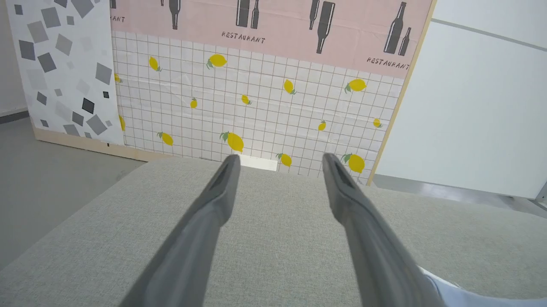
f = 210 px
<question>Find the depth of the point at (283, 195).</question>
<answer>0.410 meters</answer>
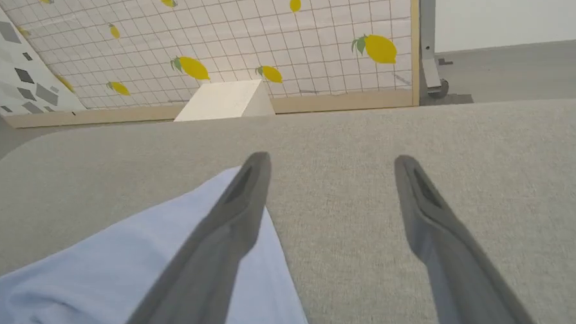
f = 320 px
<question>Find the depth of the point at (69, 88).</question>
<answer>1.275 meters</answer>
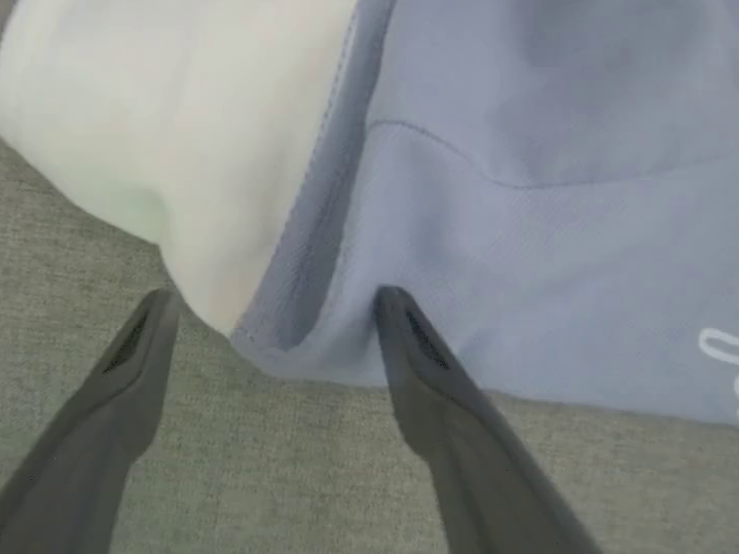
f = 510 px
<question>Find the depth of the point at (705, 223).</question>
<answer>0.147 meters</answer>
